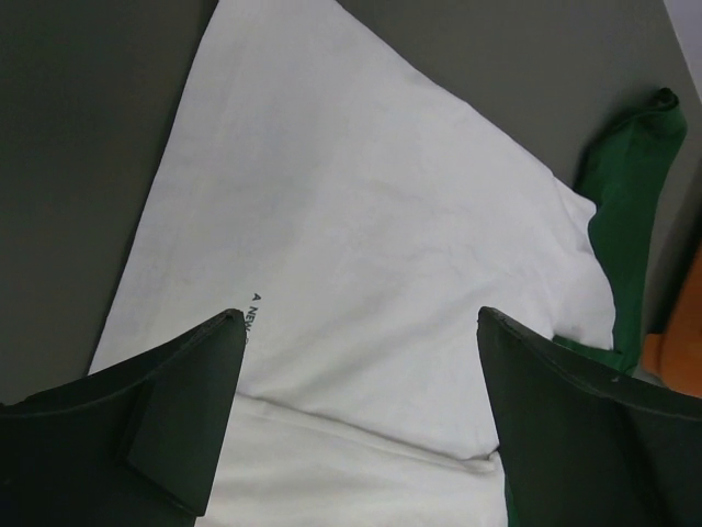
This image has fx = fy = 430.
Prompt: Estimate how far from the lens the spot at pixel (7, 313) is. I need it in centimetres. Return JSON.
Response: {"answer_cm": 19.2}

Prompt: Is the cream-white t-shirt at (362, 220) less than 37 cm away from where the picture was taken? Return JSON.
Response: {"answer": true}

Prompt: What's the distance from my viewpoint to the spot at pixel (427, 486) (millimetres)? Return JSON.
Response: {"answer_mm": 394}

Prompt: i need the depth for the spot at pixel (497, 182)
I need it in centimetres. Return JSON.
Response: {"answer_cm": 36.6}

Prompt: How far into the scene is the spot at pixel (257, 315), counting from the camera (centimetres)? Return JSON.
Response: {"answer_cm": 26.2}

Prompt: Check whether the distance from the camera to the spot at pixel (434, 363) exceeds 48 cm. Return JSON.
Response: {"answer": false}

